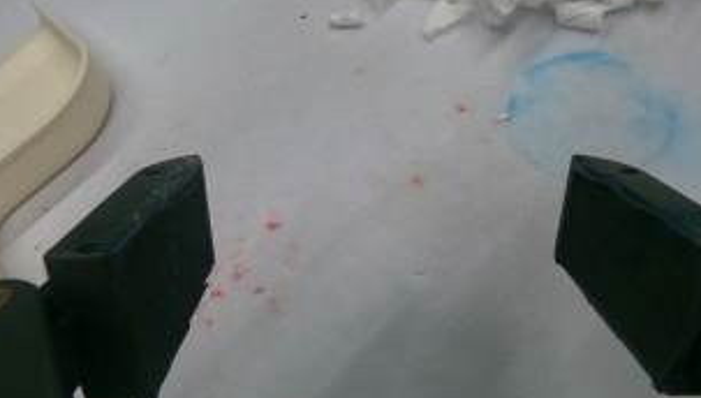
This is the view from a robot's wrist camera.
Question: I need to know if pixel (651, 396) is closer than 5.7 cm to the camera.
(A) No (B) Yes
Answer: A

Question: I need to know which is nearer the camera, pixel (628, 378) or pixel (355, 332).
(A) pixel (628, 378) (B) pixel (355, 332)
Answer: A

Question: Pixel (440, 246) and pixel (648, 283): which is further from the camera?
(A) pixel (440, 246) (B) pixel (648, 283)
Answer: A

